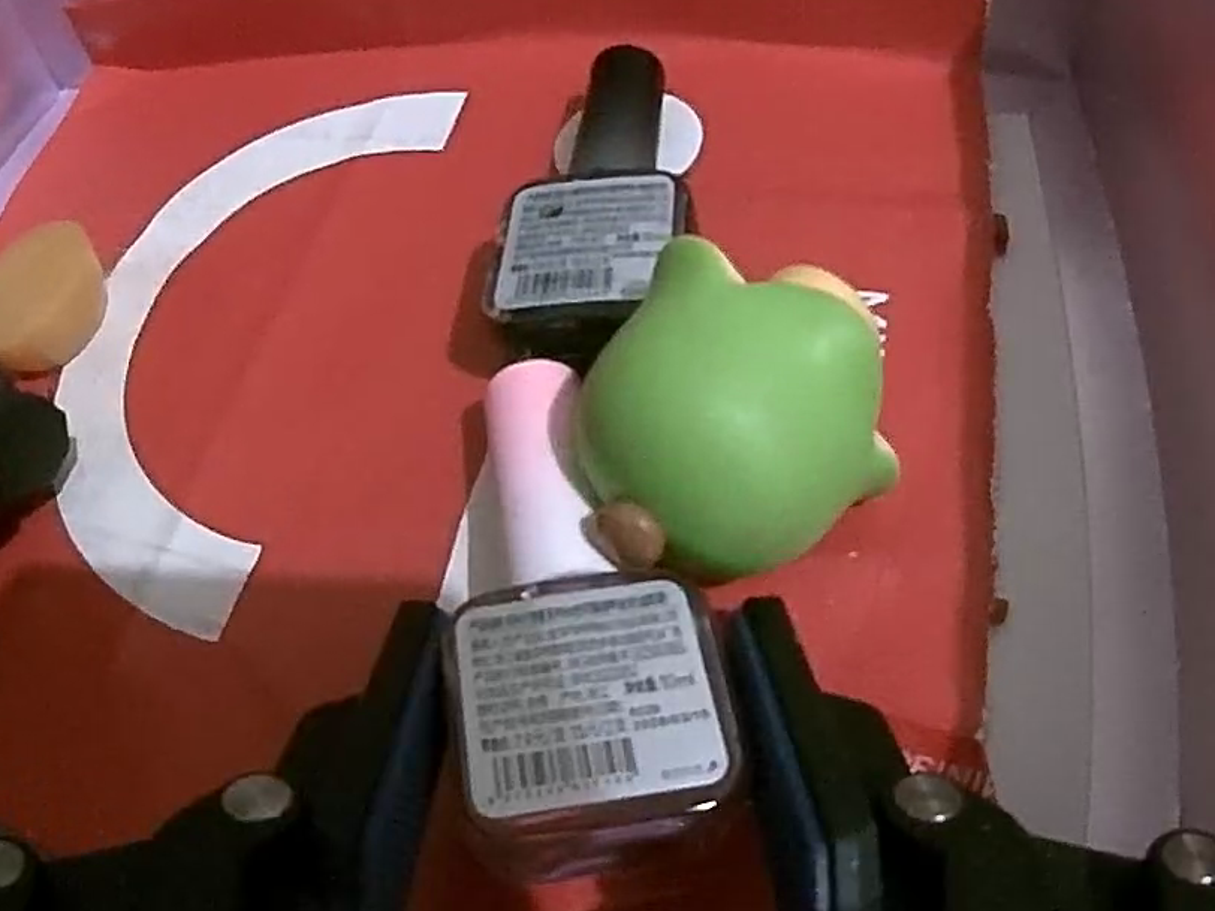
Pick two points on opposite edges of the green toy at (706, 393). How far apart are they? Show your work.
Physical size ≈ 4.3 cm
Endpoints: (614, 336), (874, 496)
Size in the image = sqrt((874 - 614)^2 + (496 - 336)^2) = 305 px
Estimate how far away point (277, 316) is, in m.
0.183
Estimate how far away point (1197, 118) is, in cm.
12.2
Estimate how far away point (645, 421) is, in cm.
11.9
